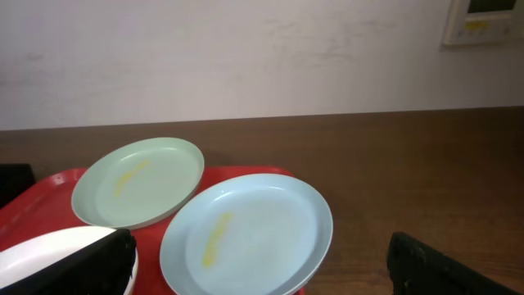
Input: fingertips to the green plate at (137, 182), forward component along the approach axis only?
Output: 28 cm
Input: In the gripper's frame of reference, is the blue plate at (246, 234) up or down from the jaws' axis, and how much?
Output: down: 15 cm
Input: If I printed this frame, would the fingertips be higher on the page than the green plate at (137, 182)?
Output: nope
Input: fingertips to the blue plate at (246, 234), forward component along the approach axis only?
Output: 17 cm
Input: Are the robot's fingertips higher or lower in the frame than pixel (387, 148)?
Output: lower
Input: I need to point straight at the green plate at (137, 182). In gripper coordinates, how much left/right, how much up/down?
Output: left: 19 cm; down: 15 cm
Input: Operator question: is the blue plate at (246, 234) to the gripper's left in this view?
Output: yep
